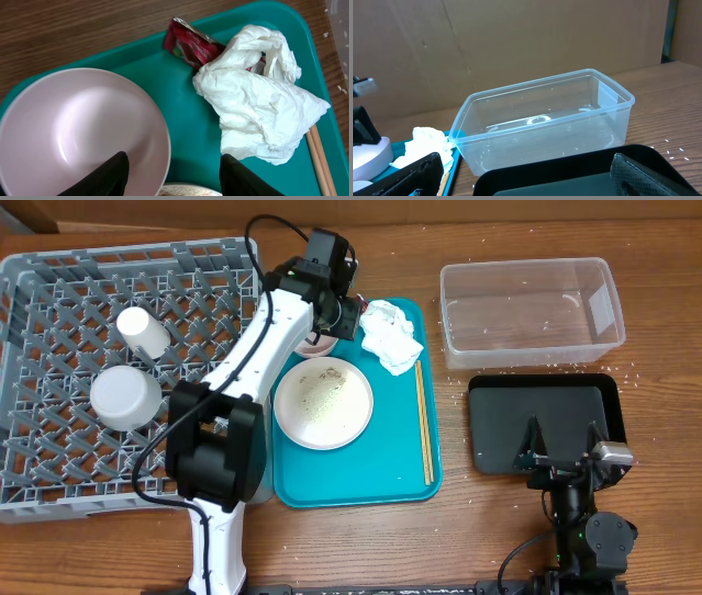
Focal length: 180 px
the pale bowl at (76, 131) camera distance	16cm
proximity winner point (92, 132) vs point (320, 17)	point (92, 132)
point (277, 186) z-depth	19cm
point (159, 98) depth value	18cm
point (196, 57) camera distance	15cm
viewer distance to point (148, 61)	17cm
camera-to-point (255, 128) distance	15cm
direct distance point (92, 132)–point (148, 61)	9cm
